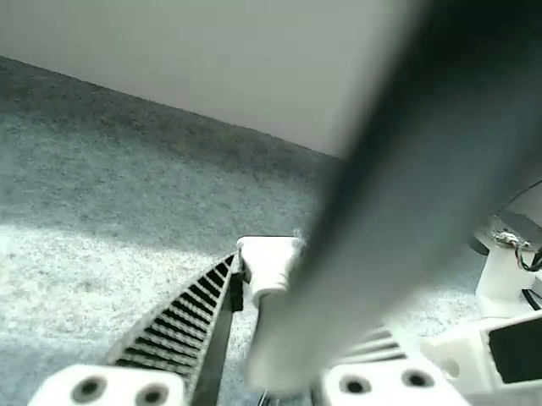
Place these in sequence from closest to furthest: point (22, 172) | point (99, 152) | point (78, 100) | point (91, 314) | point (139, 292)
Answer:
point (91, 314)
point (139, 292)
point (22, 172)
point (99, 152)
point (78, 100)

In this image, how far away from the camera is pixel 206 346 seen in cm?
8.7

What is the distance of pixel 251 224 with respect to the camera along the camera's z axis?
34.9cm

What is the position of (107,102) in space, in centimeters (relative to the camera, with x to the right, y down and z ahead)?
(-17.5, -10.8, 40.9)

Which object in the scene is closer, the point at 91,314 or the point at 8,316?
the point at 8,316

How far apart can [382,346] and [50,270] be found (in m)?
0.221

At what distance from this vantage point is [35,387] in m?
0.185

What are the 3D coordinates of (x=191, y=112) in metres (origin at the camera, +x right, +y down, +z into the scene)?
(-0.096, -0.109, 0.459)

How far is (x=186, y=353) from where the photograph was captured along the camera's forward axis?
3.31 inches

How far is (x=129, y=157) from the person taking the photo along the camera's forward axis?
0.352 meters

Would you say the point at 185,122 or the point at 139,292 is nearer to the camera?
the point at 139,292

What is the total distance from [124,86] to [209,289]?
1.243ft

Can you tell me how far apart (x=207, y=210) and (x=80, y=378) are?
0.271 m

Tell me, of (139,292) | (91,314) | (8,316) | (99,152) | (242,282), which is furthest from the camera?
(99,152)

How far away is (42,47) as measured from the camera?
38.4cm

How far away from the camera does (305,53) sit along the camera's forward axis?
0.437 m

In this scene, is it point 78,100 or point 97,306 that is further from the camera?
point 78,100

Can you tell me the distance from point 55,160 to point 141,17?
0.565 feet

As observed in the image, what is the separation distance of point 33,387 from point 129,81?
328mm

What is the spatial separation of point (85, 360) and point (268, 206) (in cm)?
21.7

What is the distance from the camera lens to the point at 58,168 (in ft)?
1.003

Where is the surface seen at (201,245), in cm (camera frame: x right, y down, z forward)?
(-5.5, 3.3, 30.4)

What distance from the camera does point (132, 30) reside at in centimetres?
38.9
